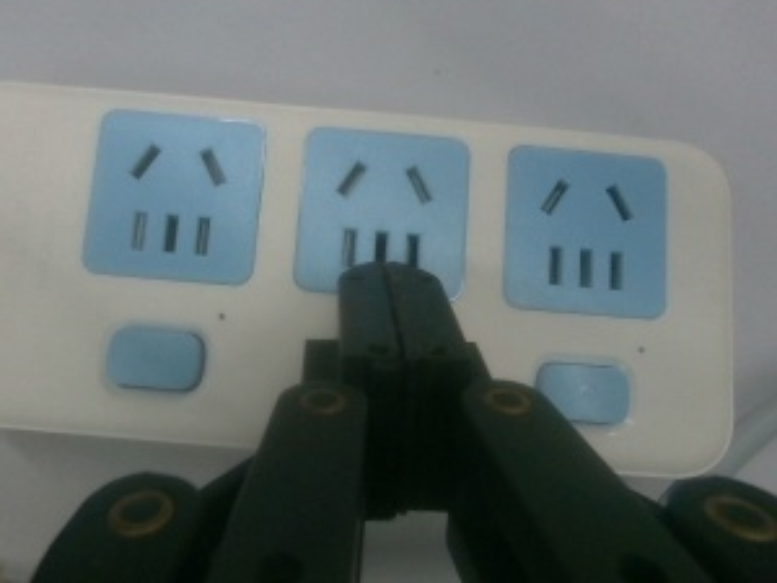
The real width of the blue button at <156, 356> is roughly 1.1 centimetres.
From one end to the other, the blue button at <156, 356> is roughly 1.7 centimetres.
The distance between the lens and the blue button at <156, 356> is 10.3 centimetres.
